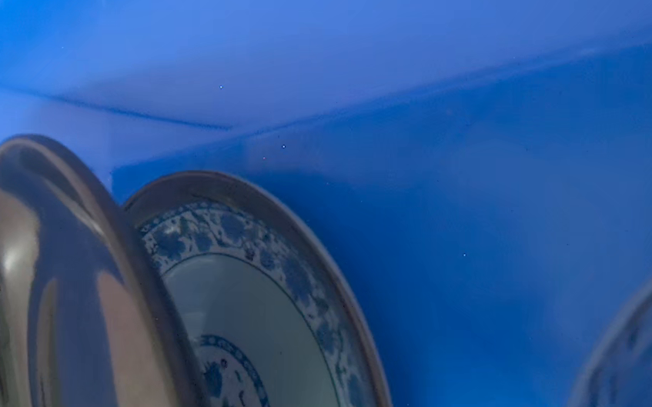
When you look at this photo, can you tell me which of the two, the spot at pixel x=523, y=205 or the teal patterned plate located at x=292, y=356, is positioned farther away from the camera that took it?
The teal patterned plate located at x=292, y=356
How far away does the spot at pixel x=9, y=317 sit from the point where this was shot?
About 15.2 centimetres
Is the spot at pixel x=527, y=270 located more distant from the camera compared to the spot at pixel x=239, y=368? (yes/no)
No
